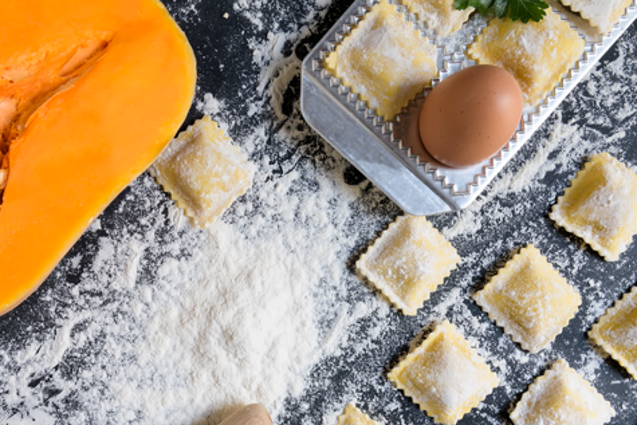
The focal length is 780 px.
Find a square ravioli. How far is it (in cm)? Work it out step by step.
Location: (444, 376)
Edges: (405, 358), (490, 393)
Span in the image = sqrt((490 - 405)^2 + (393 - 358)^2) = 92 px
Actual span ≈ 5.1 cm
Depth = focal length * actual span / span in the image = 780 * 5.1 / 92 = 43.2 cm
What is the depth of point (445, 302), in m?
0.45
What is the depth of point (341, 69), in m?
0.42
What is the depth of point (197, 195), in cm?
43.0
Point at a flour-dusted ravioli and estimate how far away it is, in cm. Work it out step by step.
Location: (530, 51)
Edges: (471, 46), (581, 55)
Span in the image = sqrt((581 - 471)^2 + (55 - 46)^2) = 110 px
Actual span ≈ 5.8 cm
Depth = focal length * actual span / span in the image = 780 * 5.8 / 110 = 41.1 cm
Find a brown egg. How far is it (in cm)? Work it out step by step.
Location: (471, 115)
Edges: (431, 153), (512, 77)
Span in the image = sqrt((512 - 431)^2 + (153 - 77)^2) = 111 px
Actual span ≈ 5.5 cm
Depth = focal length * actual span / span in the image = 780 * 5.5 / 111 = 38.6 cm
